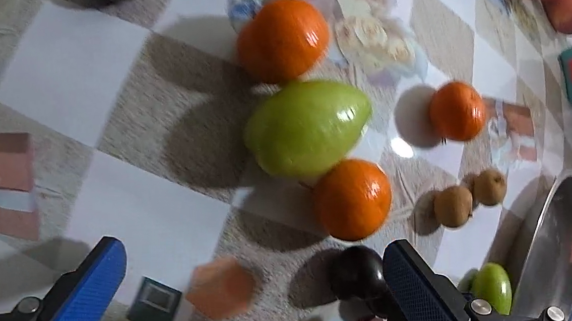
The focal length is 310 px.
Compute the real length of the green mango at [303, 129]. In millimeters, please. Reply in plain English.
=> The estimate for the length of the green mango at [303, 129] is 57 millimeters.
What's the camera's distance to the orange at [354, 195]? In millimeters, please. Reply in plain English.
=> Seen from the camera, the orange at [354, 195] lies at a depth of 135 millimeters.
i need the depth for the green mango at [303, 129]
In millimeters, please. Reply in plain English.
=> The distance between the lens and the green mango at [303, 129] is 126 millimeters.
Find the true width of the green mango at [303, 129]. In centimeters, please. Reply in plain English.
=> The true width of the green mango at [303, 129] is 4.1 centimeters.
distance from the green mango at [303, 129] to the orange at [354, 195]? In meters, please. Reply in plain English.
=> A straight line from the green mango at [303, 129] to the orange at [354, 195] would be 0.039 meters long.
